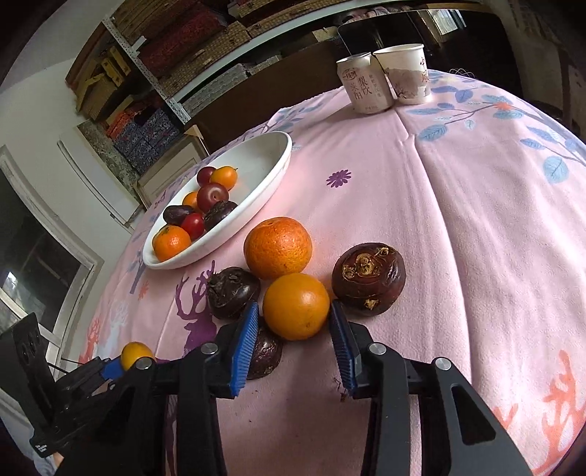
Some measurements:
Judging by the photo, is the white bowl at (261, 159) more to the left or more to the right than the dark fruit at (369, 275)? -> left
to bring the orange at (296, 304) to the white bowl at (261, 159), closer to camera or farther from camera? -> farther
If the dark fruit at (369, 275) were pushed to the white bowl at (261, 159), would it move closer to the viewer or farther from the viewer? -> farther
